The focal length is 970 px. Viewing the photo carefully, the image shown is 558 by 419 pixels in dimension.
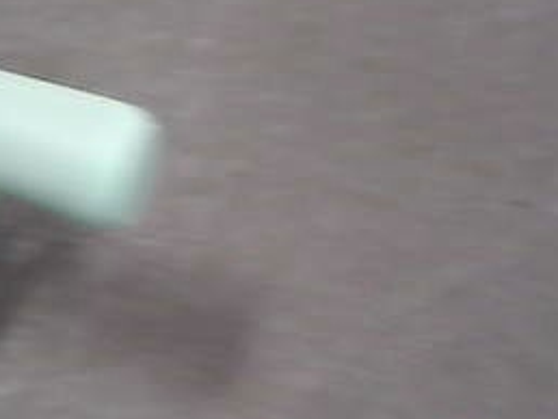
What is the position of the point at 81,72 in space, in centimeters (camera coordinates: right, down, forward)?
(-10.1, -7.0, 49.4)

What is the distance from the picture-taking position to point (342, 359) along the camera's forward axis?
356mm

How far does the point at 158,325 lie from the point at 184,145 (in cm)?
12.6

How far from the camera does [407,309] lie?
38.6 centimetres

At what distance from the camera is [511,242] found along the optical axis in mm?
436

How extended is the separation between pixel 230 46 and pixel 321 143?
0.329ft

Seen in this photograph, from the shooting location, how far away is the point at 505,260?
0.42 meters

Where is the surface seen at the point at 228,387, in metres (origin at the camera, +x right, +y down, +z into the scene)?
(-0.017, 0.062, 0.334)

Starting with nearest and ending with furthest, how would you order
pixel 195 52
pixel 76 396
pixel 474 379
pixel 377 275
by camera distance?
pixel 76 396 → pixel 474 379 → pixel 377 275 → pixel 195 52

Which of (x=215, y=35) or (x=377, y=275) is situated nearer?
(x=377, y=275)

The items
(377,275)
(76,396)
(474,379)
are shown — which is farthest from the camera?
(377,275)

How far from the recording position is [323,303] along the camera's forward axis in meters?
0.38

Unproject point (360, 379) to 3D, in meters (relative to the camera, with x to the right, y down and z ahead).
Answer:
(0.029, 0.061, 0.349)

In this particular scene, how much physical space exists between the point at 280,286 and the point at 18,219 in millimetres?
109

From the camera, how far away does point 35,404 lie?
0.31 metres

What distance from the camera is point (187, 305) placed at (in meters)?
0.36

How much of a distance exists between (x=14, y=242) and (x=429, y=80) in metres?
0.27

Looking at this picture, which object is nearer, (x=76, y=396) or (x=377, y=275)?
(x=76, y=396)

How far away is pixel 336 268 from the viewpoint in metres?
0.40

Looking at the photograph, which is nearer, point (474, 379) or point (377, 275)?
point (474, 379)

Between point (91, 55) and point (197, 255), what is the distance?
0.561 feet

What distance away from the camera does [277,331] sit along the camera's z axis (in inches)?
14.24
